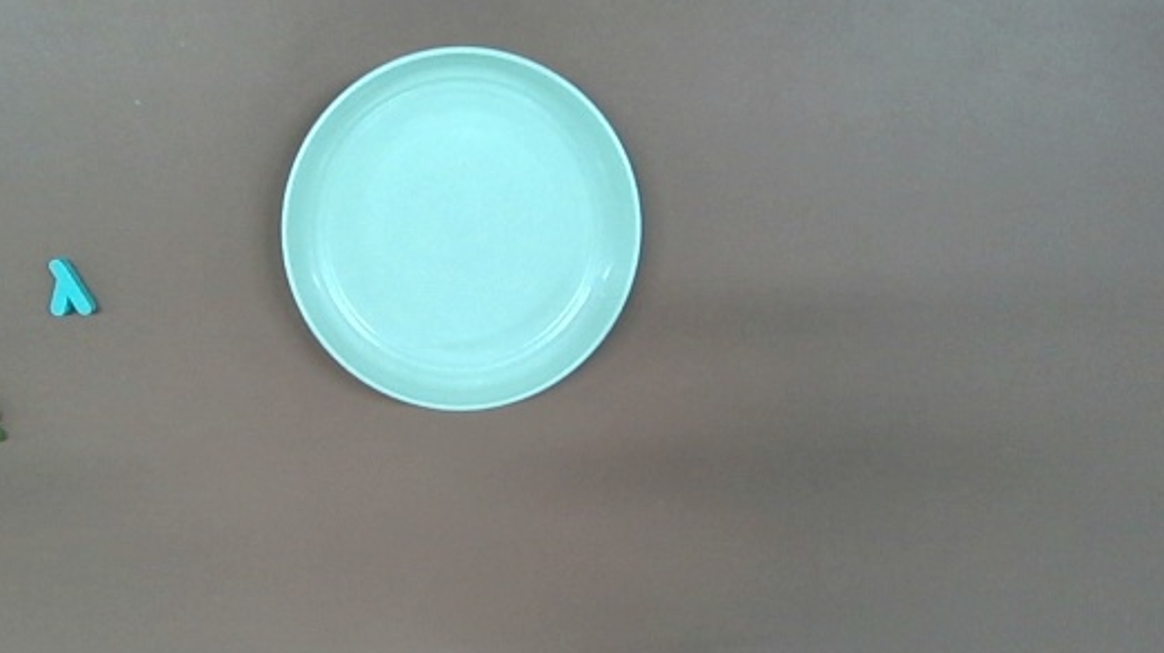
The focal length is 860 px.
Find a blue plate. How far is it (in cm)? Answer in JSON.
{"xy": [460, 225], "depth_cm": 49.3}
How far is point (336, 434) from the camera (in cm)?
53.8
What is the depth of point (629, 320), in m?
0.52
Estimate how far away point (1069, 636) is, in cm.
61.2
